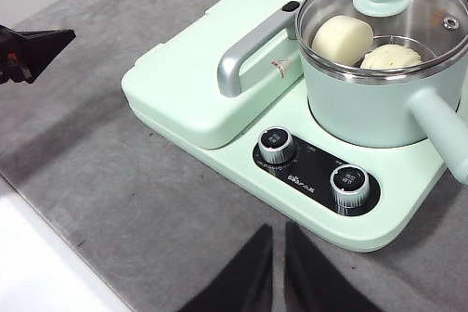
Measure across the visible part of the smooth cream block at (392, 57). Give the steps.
Physical span ≈ 4.9 cm
Edges: (365, 57), (420, 57)
Span in the image = 420 - 365 = 55 px
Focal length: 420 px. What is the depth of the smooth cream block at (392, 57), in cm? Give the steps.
Distance from the camera = focal length · physical span / span in the image = 420 · 4.9 / 55 = 37.4 cm
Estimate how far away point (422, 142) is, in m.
0.391
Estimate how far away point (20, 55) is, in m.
0.457
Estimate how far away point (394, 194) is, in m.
0.359
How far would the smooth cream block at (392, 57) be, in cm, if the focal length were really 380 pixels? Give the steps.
Distance from the camera = focal length · physical span / span in the image = 380 · 4.9 / 55 = 33.9 cm
